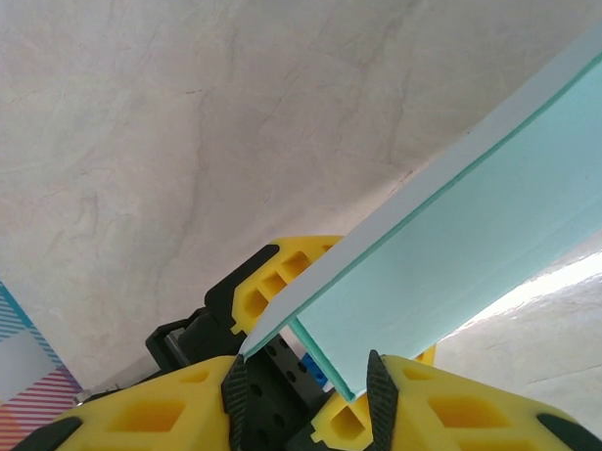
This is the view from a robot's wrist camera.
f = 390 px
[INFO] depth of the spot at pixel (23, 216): 52.0cm.
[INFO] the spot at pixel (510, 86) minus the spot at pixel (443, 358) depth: -7.9cm.
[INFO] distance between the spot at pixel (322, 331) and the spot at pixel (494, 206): 6.1cm.
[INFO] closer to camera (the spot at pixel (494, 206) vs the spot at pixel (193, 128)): The spot at pixel (494, 206).
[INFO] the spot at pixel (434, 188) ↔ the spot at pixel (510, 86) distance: 17.7cm.
